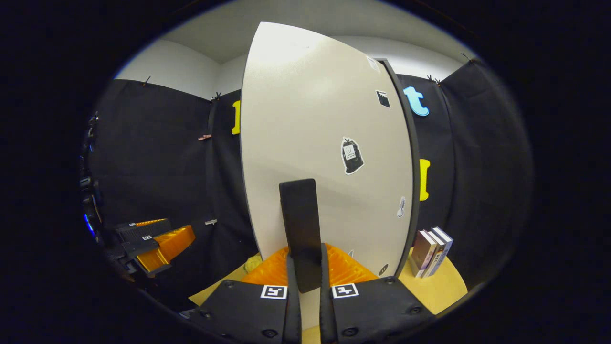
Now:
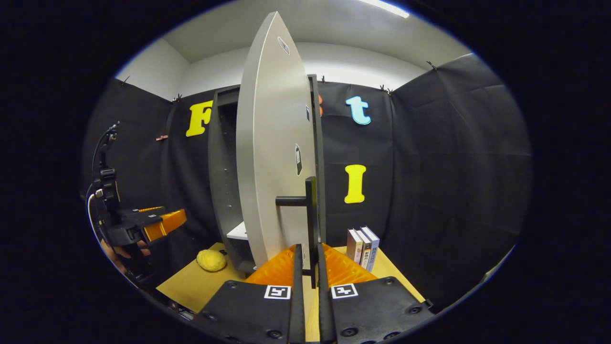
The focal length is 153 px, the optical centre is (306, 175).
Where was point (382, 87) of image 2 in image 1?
[429, 77]
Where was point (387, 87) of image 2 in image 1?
[434, 77]
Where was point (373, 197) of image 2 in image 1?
[436, 193]
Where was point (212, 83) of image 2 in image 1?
hidden
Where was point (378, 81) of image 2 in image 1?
[425, 72]
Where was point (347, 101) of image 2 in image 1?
[404, 91]
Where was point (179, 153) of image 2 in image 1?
[225, 152]
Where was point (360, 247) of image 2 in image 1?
[433, 249]
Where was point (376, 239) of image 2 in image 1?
[450, 240]
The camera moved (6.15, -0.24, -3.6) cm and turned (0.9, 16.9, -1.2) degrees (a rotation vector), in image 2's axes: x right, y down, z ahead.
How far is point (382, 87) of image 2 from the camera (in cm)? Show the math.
In image 1: (429, 77)
Lens distortion: too large to triangulate
Depth by eye ~ 52.8 cm
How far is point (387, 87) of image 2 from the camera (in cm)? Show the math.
In image 1: (434, 77)
Lens distortion: too large to triangulate
Depth by eye ~ 53.5 cm
